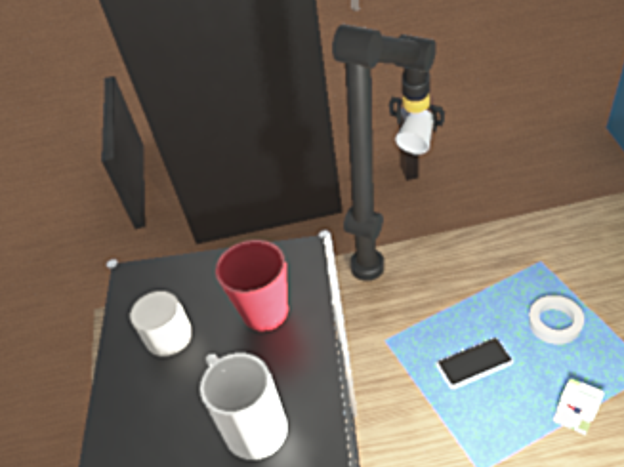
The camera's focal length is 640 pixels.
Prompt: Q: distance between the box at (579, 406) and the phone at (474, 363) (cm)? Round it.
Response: 24

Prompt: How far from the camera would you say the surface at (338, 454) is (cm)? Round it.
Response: 69

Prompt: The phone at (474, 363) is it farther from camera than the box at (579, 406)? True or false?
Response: True

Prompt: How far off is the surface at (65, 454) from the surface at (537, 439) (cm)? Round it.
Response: 161

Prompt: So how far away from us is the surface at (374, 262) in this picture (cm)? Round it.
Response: 153

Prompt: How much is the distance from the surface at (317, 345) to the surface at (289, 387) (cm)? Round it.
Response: 7

